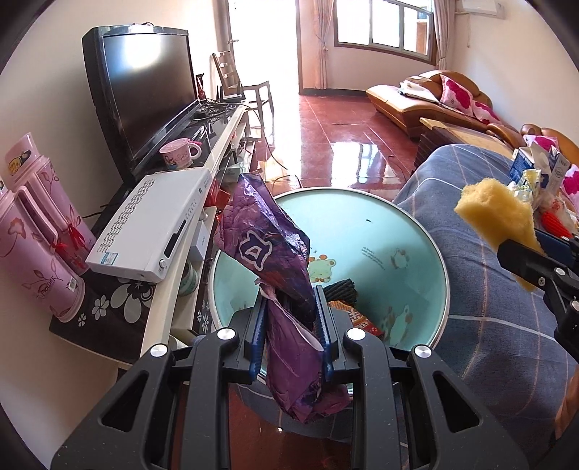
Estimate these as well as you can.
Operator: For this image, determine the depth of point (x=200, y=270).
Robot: 22.1 inches
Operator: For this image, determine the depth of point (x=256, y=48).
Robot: 91.7 inches
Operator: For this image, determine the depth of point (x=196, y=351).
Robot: 2.6 inches
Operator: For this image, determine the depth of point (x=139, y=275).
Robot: 13.3 inches
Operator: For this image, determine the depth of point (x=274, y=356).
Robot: 3.5 inches
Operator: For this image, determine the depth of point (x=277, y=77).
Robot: 107.9 inches
